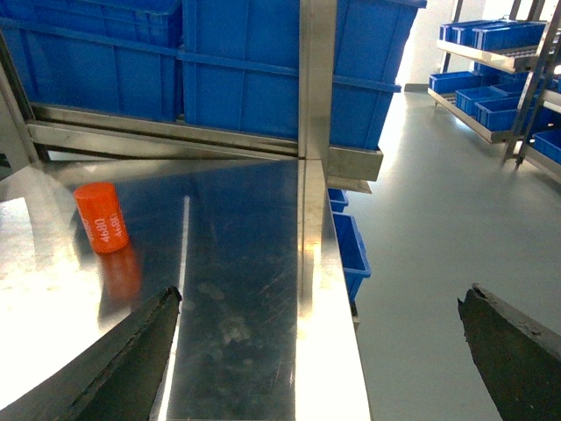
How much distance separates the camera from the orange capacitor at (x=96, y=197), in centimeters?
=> About 42.6 cm
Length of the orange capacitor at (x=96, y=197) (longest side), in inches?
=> About 3.6 in
